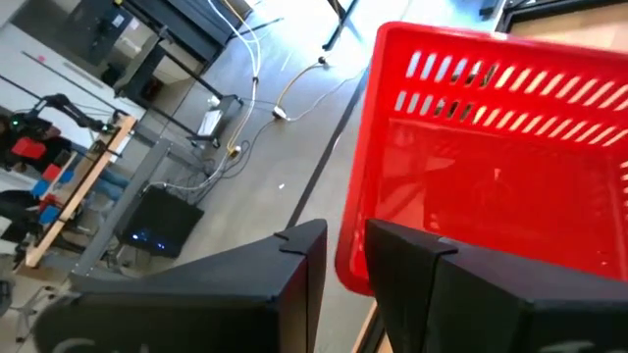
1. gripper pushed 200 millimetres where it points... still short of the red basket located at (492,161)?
nope
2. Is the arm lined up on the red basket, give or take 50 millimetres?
nope
